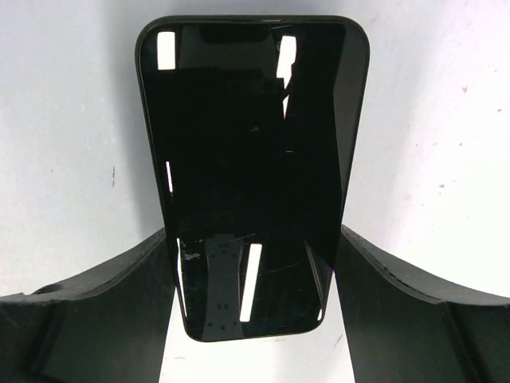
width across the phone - 7.5 centimetres
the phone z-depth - 11.3 centimetres
